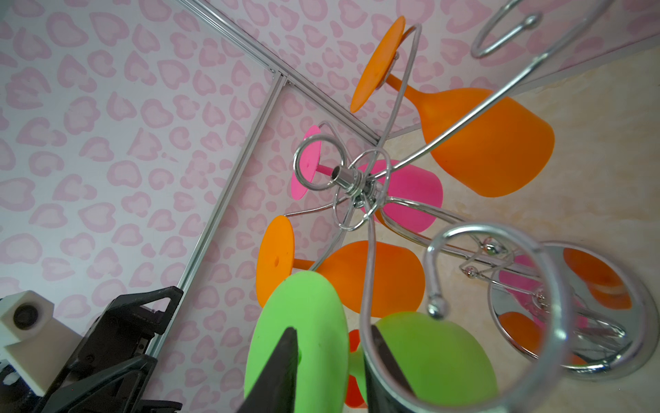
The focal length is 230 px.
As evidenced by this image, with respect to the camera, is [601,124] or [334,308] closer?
[334,308]

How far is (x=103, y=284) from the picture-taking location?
1.940 feet

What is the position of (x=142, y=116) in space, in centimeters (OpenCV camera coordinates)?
(-49.0, -22.5, 60.8)

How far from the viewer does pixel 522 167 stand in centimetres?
20.4

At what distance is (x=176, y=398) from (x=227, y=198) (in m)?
0.563

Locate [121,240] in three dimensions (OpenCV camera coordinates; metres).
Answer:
(-0.541, 0.080, 0.603)

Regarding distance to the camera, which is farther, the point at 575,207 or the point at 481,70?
the point at 481,70

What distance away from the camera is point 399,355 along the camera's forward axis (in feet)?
0.330

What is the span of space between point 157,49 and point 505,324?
929 mm

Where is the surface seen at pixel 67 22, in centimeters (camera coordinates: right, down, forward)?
(-61.1, -40.6, 54.2)

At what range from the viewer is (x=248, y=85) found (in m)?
0.709

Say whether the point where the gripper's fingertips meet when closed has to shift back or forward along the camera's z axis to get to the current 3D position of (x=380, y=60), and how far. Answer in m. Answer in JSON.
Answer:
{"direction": "forward", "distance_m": 0.097}

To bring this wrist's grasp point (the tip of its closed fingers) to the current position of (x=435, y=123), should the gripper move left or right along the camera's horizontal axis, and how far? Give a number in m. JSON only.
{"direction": "right", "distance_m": 0.099}

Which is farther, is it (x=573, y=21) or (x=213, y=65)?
(x=213, y=65)

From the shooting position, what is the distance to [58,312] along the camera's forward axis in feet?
1.833

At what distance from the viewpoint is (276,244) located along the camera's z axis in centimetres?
20.4

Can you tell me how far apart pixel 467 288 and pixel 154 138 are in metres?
0.797

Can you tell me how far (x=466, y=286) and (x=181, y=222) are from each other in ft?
2.323

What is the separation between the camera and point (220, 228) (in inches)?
27.52

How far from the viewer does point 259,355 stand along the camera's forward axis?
0.121 m

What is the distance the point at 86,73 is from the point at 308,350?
0.825 m

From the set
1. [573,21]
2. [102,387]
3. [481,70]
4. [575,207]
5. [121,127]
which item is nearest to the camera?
[102,387]

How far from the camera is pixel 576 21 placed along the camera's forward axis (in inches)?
13.72

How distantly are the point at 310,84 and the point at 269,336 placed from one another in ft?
2.539

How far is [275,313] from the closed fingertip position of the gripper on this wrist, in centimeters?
3.8

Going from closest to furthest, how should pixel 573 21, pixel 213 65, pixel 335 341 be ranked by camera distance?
pixel 335 341 < pixel 573 21 < pixel 213 65

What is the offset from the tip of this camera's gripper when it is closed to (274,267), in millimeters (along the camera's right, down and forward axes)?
(-45, -2, 106)
